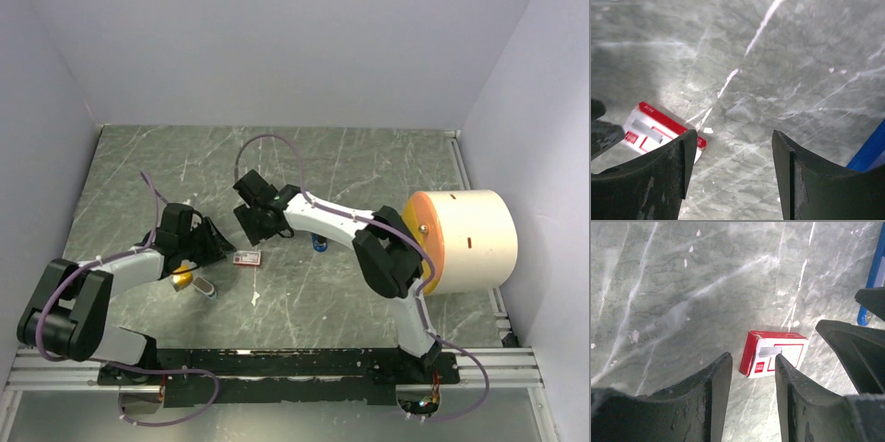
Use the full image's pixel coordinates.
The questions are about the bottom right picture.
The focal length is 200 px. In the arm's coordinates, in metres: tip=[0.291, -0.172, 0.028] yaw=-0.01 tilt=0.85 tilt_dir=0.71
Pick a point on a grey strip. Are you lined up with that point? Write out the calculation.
Grey strip: pixel (771, 351)
Spot straight below the gripper: (735, 346)
Offset right in the image ≈ 0.026 m
Offset up in the image ≈ -0.008 m
Image right, in the arm's axes = (cos(yaw), sin(yaw)) = (cos(-0.01), sin(-0.01)) = (1.000, -0.010)
Image up, in the arm's axes = (-sin(yaw), cos(yaw)) = (0.010, 1.000)
Move = offset right · image right + offset up · image up = 0.026 · (1.000, -0.010) + (-0.008) · (0.010, 1.000) = (0.026, -0.008) m
Target = tip + move = (0.291, -0.172) + (0.026, -0.008) = (0.317, -0.180) m
Length of the move = √(0.026² + (-0.008)²) = 0.027 m
Lined up (within 0.02 m)? 0.027 ≥ 0.02, so no
